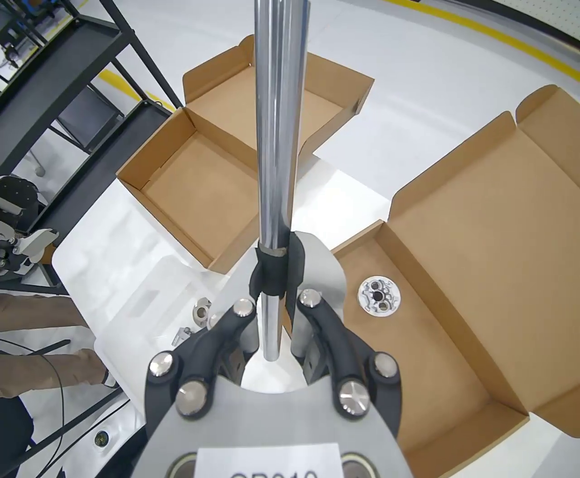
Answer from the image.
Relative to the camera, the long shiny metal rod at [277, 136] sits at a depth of 82 mm.
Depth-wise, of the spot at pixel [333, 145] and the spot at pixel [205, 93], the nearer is the spot at pixel [205, 93].
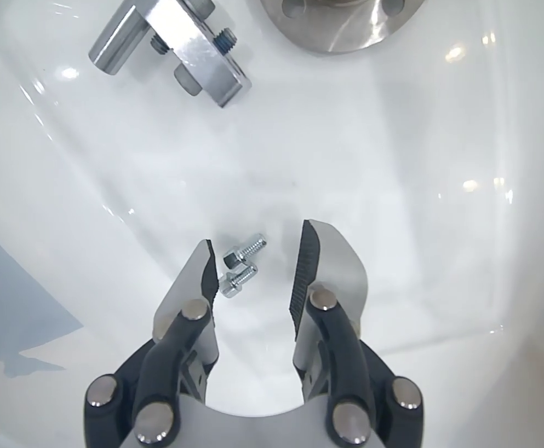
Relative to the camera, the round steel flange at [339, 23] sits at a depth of 83 mm.
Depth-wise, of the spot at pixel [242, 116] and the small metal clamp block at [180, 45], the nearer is the small metal clamp block at [180, 45].
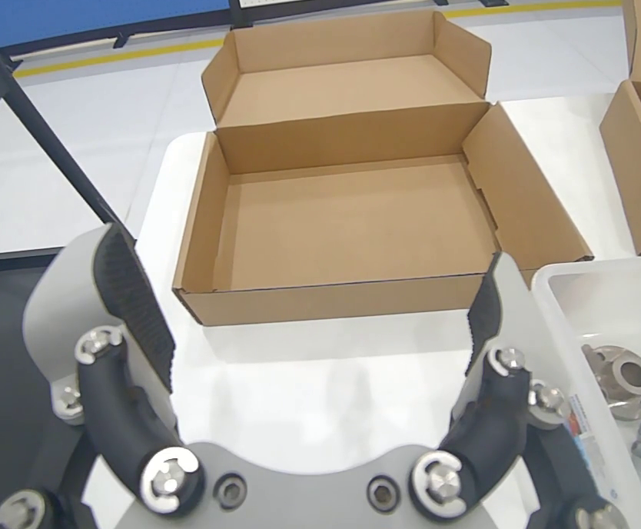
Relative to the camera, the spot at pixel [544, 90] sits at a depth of 1498 mm.
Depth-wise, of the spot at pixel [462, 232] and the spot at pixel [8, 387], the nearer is the spot at pixel [462, 232].
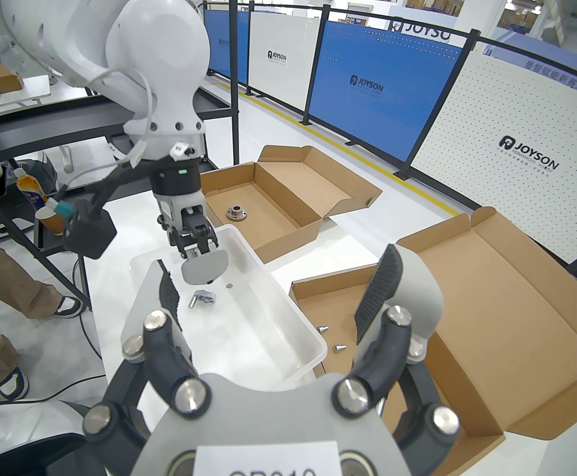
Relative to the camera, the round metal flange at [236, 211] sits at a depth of 560 mm.
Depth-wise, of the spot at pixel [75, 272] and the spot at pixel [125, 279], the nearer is the spot at pixel [125, 279].
